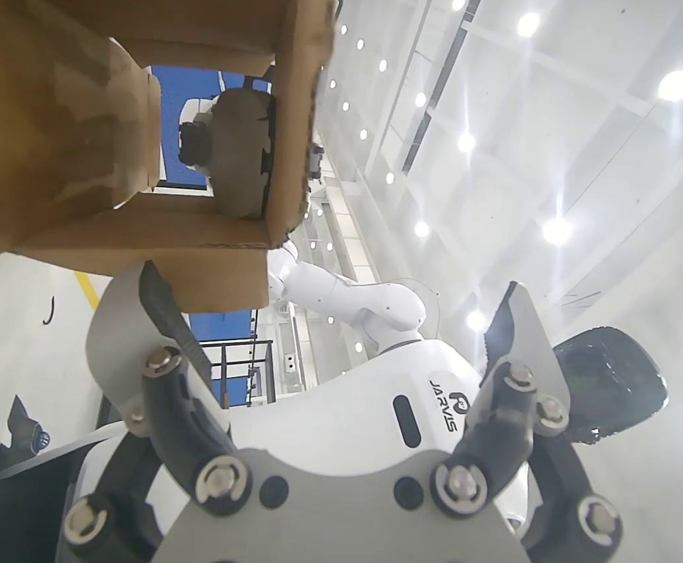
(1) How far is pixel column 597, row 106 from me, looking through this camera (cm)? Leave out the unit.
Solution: 335.7
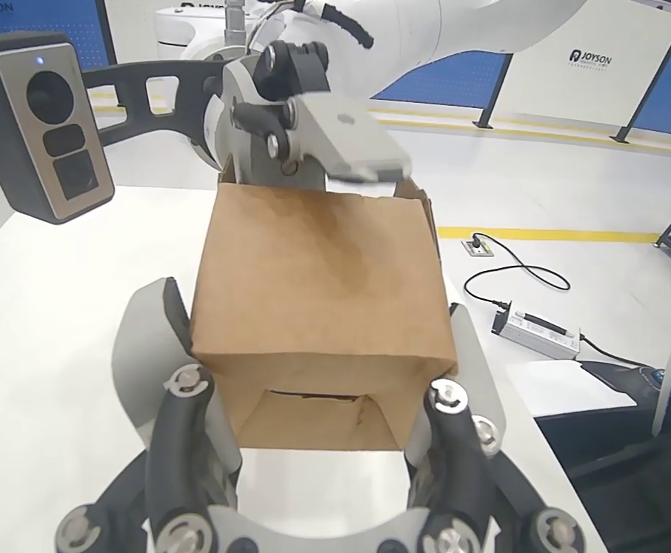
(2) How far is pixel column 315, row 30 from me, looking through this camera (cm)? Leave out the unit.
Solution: 22.0
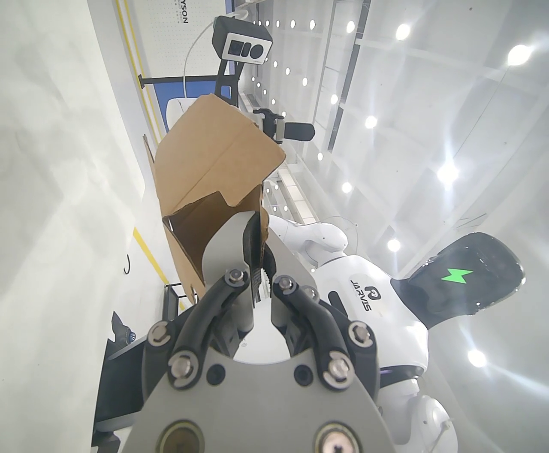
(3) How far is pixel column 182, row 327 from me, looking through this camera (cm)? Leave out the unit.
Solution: 7.4
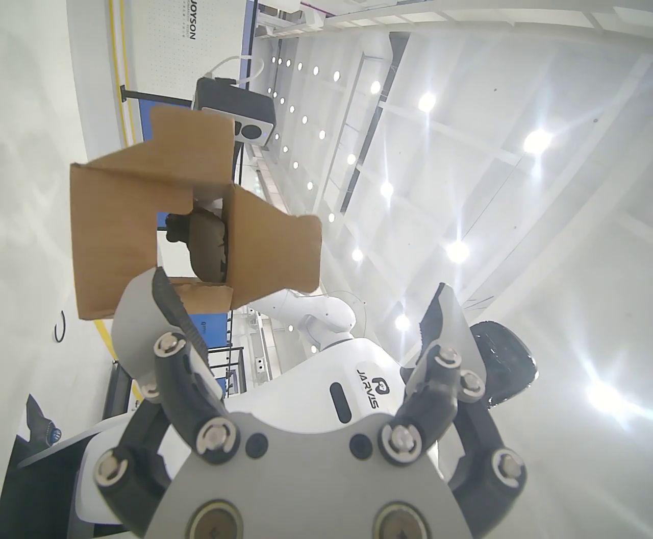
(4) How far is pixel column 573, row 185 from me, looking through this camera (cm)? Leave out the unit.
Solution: 300.5
